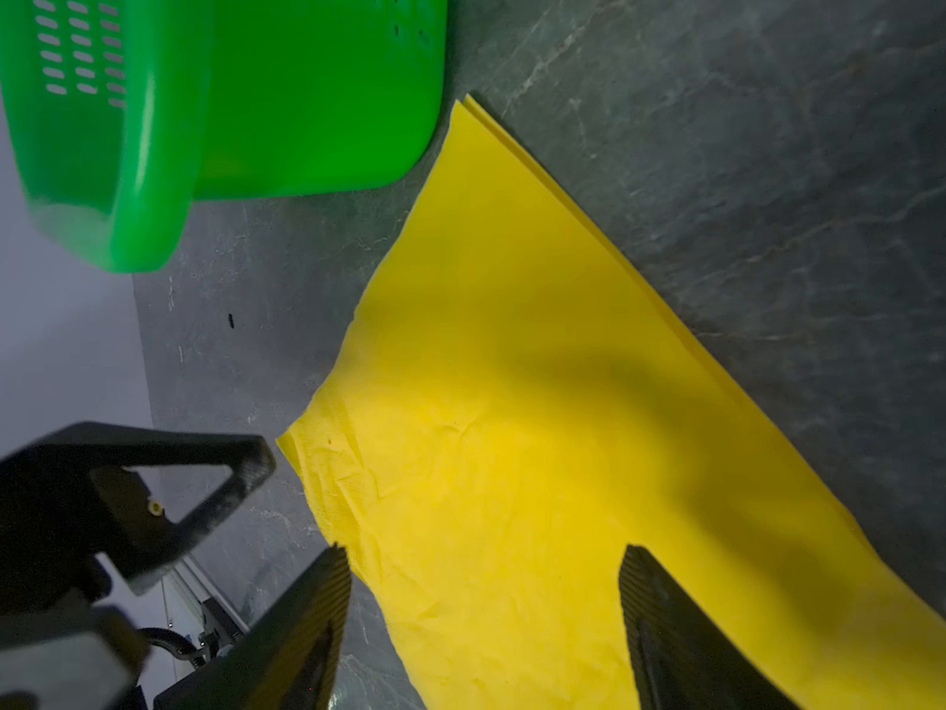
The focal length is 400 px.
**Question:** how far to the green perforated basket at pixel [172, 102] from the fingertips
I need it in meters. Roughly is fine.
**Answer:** Around 0.12 meters

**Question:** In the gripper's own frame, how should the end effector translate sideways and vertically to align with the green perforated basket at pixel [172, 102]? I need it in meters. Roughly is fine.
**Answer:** Left: 0.07 meters, up: 0.09 meters

